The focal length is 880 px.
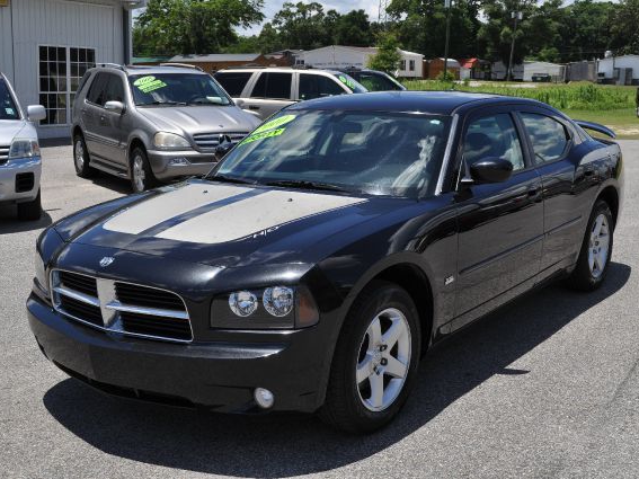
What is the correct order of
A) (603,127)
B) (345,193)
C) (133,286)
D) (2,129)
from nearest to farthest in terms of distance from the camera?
(133,286)
(345,193)
(603,127)
(2,129)

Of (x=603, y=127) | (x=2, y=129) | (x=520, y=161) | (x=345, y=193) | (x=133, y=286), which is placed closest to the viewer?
(x=133, y=286)

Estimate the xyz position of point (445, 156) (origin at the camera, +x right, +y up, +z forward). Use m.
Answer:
(0.71, 0.47, 4.95)

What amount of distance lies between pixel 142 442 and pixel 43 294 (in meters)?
0.93

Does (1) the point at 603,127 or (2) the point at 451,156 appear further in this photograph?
(1) the point at 603,127

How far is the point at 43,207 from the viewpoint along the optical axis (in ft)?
36.5

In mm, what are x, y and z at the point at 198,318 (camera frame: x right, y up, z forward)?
(-510, -334, 3700)

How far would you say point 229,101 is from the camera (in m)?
12.9

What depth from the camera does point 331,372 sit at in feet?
12.6

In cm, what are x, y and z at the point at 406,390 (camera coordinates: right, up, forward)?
(43, -75, 433)

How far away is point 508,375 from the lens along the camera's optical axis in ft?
16.6

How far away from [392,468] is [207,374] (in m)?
0.91

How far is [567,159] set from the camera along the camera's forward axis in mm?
6308

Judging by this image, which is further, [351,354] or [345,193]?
[345,193]

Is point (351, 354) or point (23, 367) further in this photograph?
point (23, 367)

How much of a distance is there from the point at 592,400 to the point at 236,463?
1999mm

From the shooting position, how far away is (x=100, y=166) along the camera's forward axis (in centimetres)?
1311

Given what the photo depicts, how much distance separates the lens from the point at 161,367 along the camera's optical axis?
12.2 feet

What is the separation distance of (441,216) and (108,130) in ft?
29.1

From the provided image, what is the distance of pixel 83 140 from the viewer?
540 inches

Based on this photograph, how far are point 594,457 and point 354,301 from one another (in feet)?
4.25

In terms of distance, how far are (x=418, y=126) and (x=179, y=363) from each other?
2234mm

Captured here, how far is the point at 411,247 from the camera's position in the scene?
429 cm
